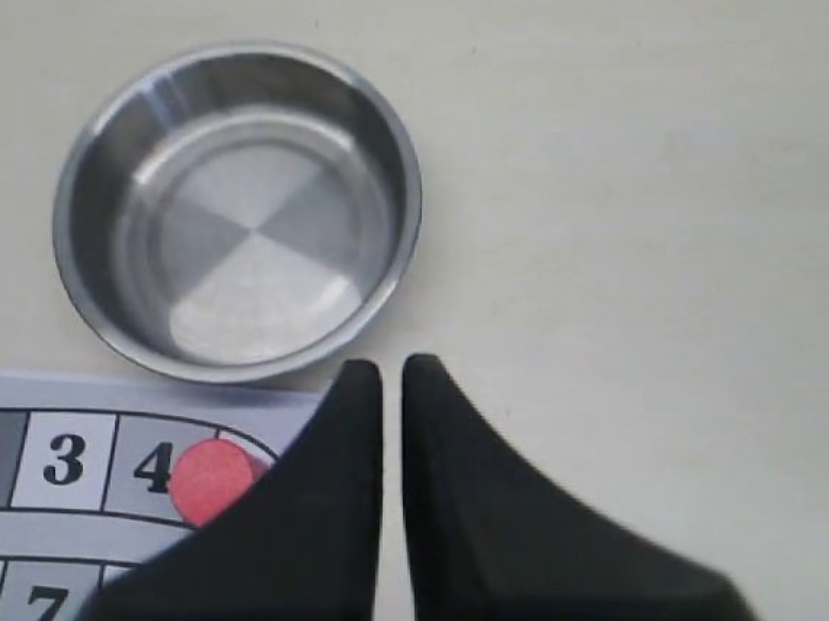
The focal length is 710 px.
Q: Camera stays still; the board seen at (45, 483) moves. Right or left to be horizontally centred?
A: Right.
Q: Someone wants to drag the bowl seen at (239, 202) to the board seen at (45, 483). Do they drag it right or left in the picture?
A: Left.
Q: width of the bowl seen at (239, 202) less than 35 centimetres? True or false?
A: True.
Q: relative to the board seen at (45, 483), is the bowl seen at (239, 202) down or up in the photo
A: Up.
